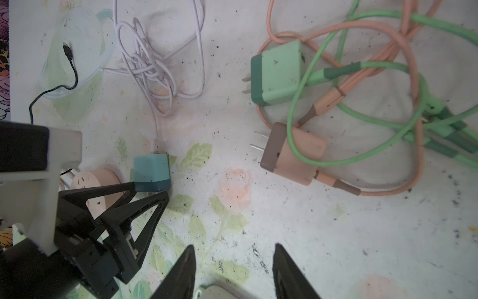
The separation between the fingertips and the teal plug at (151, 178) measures 15.5cm.
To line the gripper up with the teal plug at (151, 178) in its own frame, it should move 10.4cm left and 2.8cm down.
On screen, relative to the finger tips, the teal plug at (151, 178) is higher.
